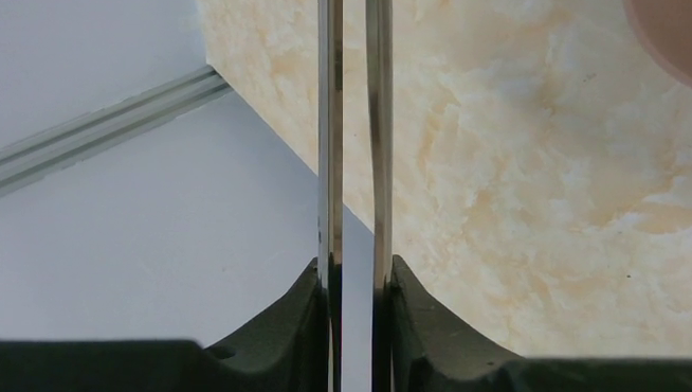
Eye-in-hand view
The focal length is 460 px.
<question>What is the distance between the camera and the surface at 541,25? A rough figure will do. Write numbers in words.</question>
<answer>One hundred ninety-four millimetres.</answer>
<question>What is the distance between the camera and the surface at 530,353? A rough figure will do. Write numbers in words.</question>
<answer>Three hundred twenty millimetres.</answer>
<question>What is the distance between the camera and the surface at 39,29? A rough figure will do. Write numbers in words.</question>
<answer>Four hundred thirty-one millimetres.</answer>
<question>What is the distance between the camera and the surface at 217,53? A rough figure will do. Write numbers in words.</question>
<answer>Five hundred twelve millimetres.</answer>
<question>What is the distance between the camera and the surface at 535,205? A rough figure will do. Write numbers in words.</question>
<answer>Two hundred forty-seven millimetres.</answer>
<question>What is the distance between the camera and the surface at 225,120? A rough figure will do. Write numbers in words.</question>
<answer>Five hundred seventy-one millimetres.</answer>
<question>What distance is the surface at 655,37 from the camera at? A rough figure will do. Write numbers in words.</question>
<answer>One hundred twenty-three millimetres.</answer>
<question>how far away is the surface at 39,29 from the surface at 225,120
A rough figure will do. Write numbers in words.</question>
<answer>Two hundred four millimetres.</answer>
